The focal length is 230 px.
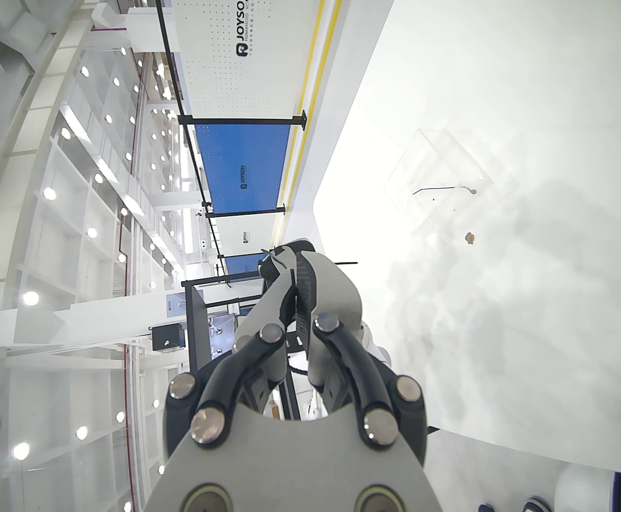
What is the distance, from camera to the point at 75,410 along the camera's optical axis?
2585 mm

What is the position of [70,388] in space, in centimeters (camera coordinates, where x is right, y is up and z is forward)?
(-282.4, -163.7, 259.0)

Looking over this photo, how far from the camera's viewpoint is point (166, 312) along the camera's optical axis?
107.86 inches

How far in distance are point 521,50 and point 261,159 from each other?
2255mm

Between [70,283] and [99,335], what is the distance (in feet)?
3.554

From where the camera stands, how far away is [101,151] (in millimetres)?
3395

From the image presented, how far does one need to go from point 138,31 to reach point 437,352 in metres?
5.512

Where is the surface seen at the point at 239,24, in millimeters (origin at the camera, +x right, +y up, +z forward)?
(-358, 1224, 1184)

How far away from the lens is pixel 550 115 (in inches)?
7.14

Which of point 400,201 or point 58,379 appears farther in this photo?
point 58,379

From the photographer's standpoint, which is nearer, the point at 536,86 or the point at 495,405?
the point at 536,86

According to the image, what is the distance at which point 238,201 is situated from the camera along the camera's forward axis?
270.6 cm

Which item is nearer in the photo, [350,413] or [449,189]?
[350,413]

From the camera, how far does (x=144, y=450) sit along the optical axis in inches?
123.47

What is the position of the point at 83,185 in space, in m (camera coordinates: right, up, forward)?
(-3.334, 0.984, 3.321)

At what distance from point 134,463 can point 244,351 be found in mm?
4735

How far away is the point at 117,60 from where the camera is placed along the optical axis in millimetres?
4065

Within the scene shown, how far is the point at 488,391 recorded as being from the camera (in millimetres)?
273

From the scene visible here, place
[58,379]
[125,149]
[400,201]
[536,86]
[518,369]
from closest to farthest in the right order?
[536,86]
[518,369]
[400,201]
[58,379]
[125,149]

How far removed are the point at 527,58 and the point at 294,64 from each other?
5.194ft

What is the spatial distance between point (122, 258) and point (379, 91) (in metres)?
4.747

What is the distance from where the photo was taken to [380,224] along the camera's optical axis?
45.3cm

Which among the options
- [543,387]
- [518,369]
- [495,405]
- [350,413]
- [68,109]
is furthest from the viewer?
[68,109]
